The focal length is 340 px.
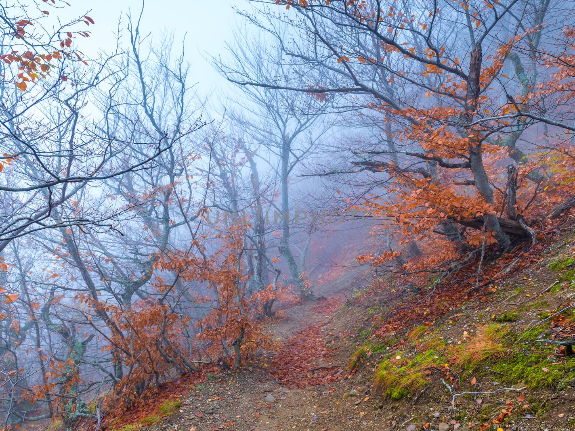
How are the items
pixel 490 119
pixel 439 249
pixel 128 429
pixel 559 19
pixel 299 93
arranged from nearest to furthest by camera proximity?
pixel 490 119 → pixel 128 429 → pixel 439 249 → pixel 299 93 → pixel 559 19

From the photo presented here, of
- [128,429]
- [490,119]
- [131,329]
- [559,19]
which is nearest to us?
[490,119]

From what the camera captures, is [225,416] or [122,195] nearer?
[225,416]

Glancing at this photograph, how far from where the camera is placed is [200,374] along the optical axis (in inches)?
238

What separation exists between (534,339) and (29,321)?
1423 cm

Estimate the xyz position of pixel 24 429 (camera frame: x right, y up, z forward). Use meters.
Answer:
(-7.40, -6.01, 9.69)

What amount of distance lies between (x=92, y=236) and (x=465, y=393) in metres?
8.34

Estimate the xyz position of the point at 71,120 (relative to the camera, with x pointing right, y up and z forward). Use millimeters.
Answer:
(-3412, 1510, 5421)

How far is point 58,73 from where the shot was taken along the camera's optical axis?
425 cm

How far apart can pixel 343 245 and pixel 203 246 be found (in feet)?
74.4

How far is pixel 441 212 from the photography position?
5.11 m

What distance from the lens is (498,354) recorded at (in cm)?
305

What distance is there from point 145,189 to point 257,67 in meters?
7.45

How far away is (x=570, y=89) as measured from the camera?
20.5 feet

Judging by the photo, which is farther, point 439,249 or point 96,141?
point 439,249

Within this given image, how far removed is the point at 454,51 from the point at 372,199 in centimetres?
1033

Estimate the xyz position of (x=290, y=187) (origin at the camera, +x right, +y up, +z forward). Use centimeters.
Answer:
(42, 316, 3788)

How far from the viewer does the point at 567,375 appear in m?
2.37

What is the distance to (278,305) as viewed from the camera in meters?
17.3

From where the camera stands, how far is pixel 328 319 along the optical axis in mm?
10923

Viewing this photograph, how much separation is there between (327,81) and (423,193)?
8174mm

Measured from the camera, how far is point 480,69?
5.34m

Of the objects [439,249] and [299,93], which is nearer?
[439,249]
